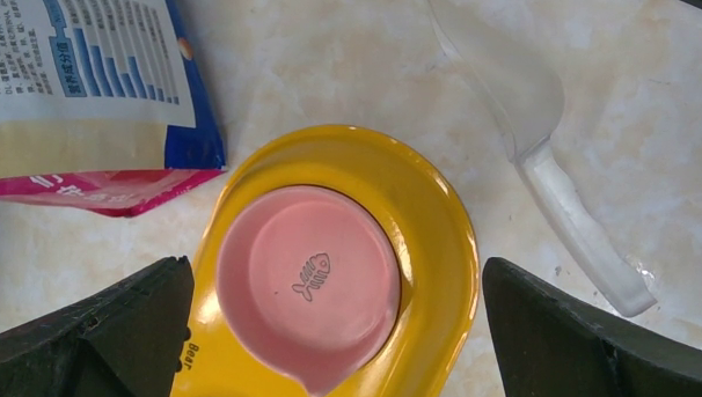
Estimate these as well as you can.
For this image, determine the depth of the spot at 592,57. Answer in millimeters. That's 310 millimeters.
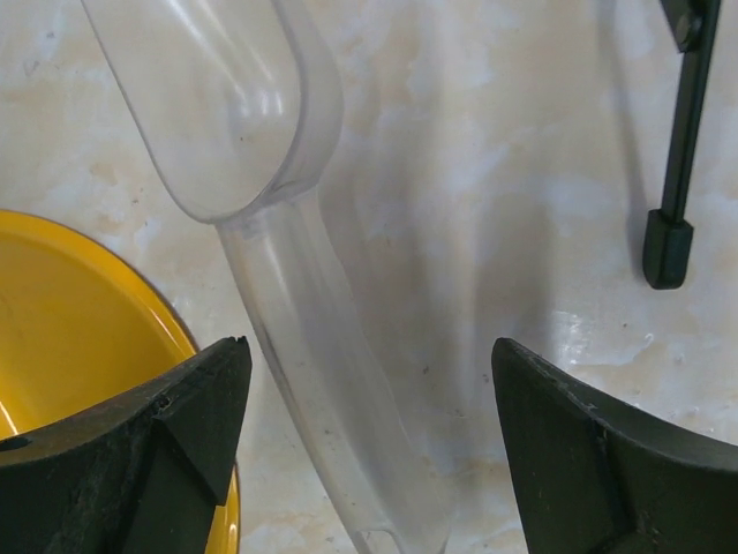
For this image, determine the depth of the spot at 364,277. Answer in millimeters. That's 165 millimeters.
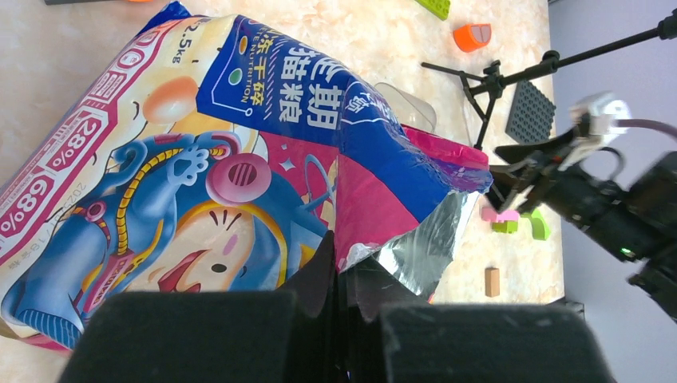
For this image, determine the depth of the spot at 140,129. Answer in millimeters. That's 193 millimeters.
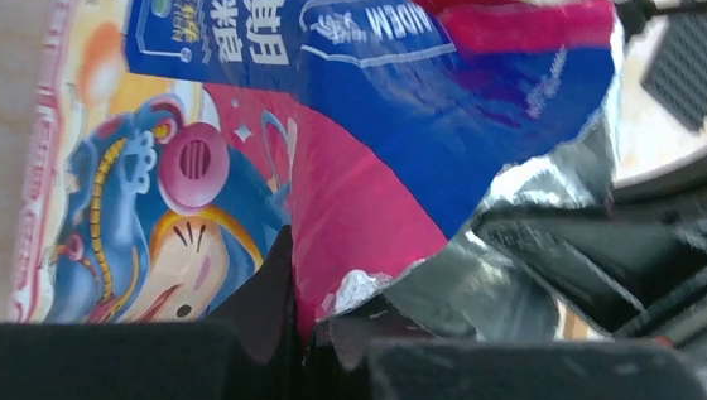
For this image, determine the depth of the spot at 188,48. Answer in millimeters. That's 170 millimeters.
